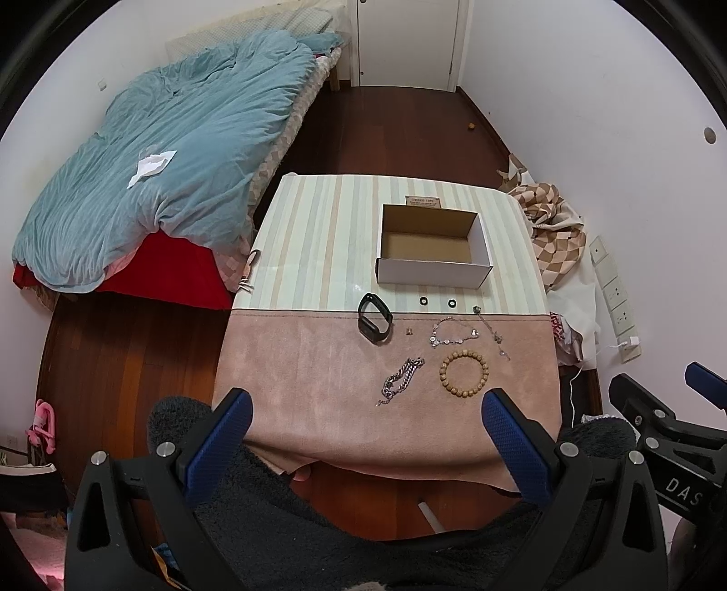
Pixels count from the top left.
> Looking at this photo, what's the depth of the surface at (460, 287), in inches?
Its depth is about 18.3 inches.
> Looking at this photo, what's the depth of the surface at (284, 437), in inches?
Its depth is about 14.2 inches.
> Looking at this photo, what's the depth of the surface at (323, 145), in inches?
Its depth is about 55.2 inches.
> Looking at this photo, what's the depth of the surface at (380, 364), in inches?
Its depth is about 16.1 inches.
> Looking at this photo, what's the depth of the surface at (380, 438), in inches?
Its depth is about 14.2 inches.
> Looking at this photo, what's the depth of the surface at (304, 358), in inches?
Its depth is about 16.3 inches.
